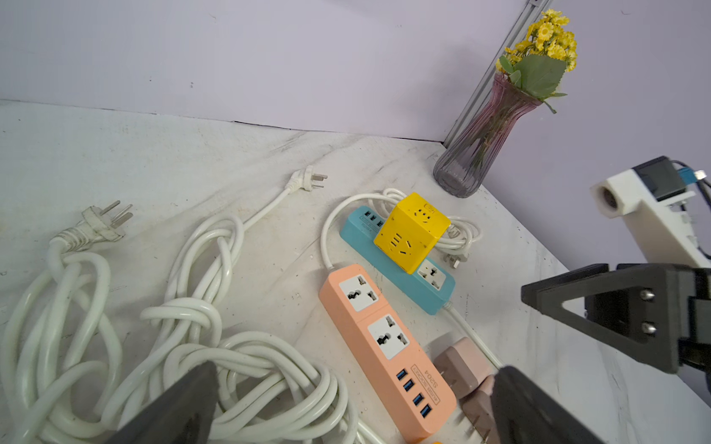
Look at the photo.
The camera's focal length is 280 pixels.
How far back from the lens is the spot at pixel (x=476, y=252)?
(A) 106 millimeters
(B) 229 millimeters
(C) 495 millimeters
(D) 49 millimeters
(C) 495 millimeters

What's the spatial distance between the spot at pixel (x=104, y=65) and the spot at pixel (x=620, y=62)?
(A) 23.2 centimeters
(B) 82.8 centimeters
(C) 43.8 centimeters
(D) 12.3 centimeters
(B) 82.8 centimeters

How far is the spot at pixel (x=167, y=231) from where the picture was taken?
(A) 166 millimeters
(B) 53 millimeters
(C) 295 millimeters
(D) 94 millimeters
(C) 295 millimeters

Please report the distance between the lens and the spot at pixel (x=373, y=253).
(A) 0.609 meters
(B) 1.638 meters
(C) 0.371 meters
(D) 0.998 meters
(C) 0.371 meters

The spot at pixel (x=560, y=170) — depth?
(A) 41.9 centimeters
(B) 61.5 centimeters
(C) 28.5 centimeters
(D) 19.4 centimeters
(B) 61.5 centimeters

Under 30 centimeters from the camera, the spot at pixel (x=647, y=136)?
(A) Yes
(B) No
(B) No

